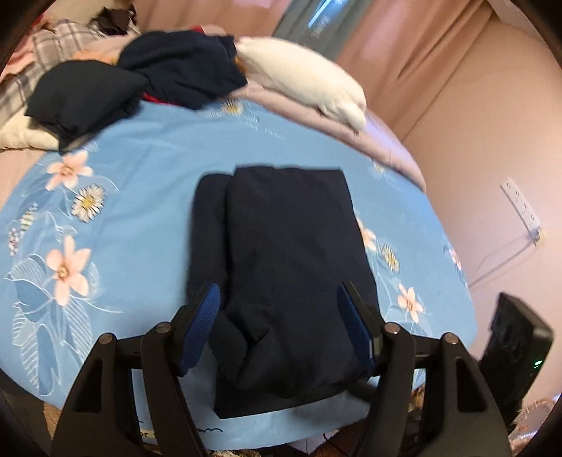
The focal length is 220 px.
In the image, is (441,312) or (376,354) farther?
(441,312)

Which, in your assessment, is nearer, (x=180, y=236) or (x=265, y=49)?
(x=180, y=236)

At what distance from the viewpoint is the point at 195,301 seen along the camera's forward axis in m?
0.091

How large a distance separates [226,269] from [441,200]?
4.732 ft

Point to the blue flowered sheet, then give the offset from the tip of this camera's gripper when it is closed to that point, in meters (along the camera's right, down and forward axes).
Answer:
[148,165], offset (-0.226, -0.144, 0.172)

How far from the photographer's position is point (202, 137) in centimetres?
41.2

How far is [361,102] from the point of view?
2.251 ft

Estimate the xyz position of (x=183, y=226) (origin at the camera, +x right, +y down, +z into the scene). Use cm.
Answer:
(-12.8, -0.5, 26.1)

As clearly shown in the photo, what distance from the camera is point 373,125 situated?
37.35 inches

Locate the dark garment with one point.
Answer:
[285,253]

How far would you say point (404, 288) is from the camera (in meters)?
0.363

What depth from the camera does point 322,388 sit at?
0.184 metres

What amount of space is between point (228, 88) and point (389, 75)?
1.277 meters

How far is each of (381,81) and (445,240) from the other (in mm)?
1165

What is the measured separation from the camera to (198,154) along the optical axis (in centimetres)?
37.2

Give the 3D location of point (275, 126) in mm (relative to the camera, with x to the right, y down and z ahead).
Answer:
(-17, -306, 586)

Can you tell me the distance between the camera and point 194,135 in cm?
40.3

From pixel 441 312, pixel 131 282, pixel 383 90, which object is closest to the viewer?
pixel 131 282

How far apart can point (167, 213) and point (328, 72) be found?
70.5cm
